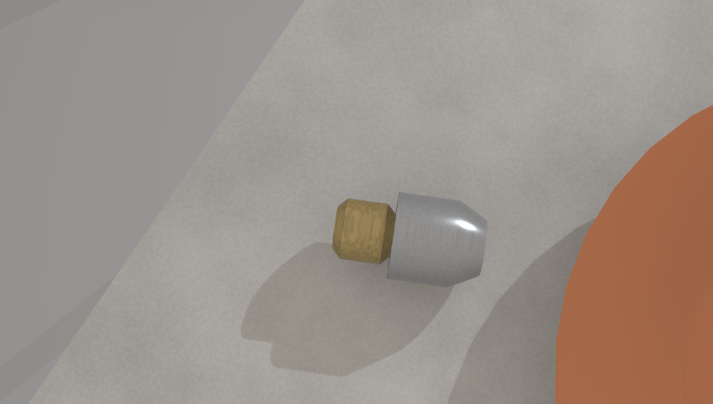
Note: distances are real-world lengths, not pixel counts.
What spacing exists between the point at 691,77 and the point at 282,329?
12.2 cm

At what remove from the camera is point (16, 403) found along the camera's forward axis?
571 millimetres

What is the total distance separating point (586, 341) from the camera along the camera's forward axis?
0.905 feet

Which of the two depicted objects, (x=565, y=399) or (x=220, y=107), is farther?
(x=220, y=107)

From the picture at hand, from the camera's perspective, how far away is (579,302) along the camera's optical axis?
0.276 meters

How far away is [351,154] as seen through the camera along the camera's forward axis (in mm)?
301

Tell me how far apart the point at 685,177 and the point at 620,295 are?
33mm

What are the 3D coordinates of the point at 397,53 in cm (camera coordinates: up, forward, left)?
(3.8, 30.7, -1.0)

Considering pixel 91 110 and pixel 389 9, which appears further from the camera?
pixel 91 110

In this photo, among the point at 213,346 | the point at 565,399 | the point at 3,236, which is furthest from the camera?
the point at 3,236

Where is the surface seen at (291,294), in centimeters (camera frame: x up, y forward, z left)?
(-2.3, 29.5, 1.6)

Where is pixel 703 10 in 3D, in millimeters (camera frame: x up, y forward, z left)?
(49, 309, -90)

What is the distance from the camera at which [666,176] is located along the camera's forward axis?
28.3 cm

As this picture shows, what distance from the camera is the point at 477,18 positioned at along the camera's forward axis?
30.9 cm

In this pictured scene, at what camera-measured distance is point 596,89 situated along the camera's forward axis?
30.5 centimetres

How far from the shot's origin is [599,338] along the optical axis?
0.277 metres

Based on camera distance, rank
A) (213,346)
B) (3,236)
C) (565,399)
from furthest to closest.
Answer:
(3,236), (213,346), (565,399)

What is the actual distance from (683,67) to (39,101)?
0.381 meters

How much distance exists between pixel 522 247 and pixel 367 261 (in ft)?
0.134

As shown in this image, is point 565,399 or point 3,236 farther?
point 3,236

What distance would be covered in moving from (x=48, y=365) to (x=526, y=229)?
0.343m

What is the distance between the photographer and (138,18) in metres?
0.609
